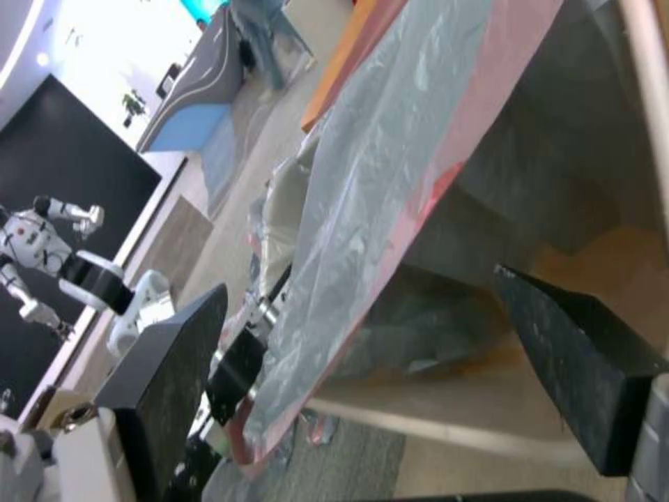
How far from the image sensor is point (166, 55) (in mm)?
4506

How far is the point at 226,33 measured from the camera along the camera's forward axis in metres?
4.415

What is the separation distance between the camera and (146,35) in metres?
4.380

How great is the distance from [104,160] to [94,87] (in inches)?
26.86

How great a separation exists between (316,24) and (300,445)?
0.931 metres

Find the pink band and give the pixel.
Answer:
[447, 174]

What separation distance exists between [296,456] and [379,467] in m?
0.244

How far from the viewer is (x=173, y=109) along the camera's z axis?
4227 mm

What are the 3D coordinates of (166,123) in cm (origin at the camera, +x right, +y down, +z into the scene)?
(-215.0, -121.2, 426.5)

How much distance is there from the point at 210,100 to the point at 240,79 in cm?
47.0

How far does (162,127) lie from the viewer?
13.934 ft

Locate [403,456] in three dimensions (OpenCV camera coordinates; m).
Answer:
(0.127, 0.296, 0.652)

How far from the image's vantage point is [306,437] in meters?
0.834

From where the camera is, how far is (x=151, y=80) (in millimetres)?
4446

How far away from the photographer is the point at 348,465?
0.722 metres
